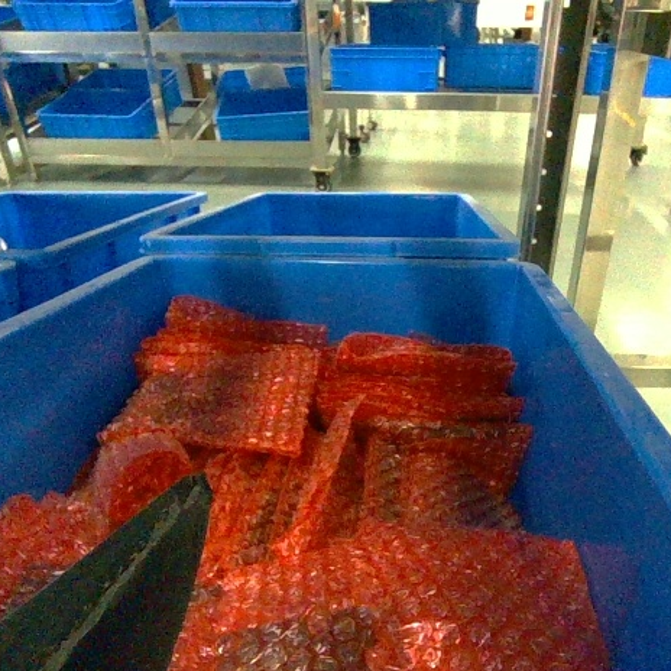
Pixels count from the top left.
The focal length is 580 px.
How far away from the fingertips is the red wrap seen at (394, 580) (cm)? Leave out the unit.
16.1
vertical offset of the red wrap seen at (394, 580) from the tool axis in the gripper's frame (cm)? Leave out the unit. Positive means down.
13.3
